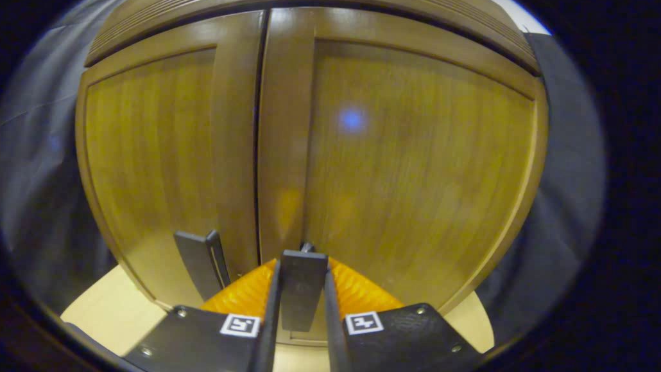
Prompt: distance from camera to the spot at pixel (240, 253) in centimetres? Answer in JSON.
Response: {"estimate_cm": 14.9}

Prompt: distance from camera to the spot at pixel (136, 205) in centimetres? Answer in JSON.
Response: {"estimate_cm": 13.9}

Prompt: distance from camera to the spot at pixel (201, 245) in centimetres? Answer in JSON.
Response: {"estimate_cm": 11.8}

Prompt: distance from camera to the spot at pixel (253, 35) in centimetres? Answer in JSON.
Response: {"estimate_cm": 8.5}

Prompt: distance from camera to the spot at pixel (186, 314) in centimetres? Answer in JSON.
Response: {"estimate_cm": 5.6}

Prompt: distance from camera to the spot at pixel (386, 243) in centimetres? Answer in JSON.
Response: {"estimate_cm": 16.6}

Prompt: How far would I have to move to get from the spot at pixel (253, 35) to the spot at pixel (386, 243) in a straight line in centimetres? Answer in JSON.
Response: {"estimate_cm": 19.9}

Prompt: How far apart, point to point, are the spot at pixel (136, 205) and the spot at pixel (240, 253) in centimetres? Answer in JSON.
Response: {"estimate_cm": 13.0}

